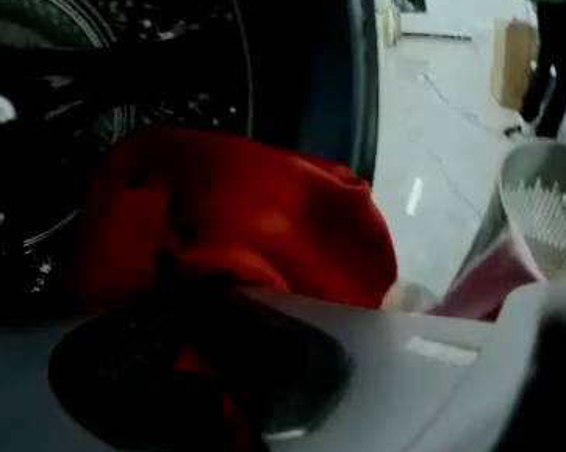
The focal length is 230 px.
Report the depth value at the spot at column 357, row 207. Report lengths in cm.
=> about 15.8 cm
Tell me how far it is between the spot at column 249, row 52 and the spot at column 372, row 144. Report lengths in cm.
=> about 15.1 cm
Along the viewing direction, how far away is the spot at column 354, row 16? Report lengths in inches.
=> about 4.7 in
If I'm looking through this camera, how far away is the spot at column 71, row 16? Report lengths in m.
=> about 0.198 m
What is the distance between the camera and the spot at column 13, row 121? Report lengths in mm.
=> about 193 mm
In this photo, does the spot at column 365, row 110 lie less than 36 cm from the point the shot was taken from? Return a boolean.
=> true
